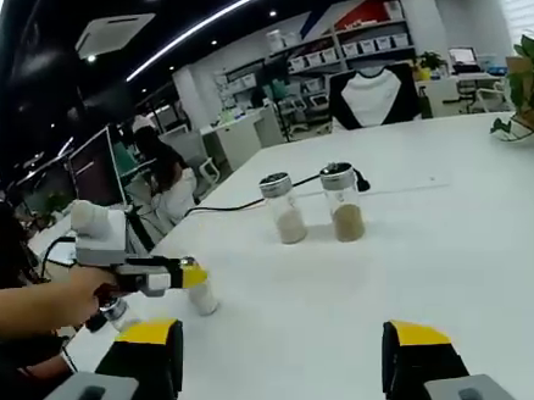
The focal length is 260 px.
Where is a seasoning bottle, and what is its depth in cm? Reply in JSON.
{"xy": [338, 176], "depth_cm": 37.6}
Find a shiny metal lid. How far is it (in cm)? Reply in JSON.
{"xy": [276, 184], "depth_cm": 42.5}
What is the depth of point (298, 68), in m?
4.59
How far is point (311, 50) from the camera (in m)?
4.37
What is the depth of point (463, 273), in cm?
27.0
